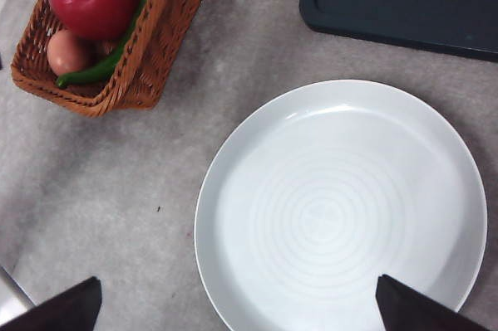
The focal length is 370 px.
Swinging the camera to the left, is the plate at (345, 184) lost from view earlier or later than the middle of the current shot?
Earlier
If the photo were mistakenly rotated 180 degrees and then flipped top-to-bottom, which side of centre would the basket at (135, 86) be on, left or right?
Right
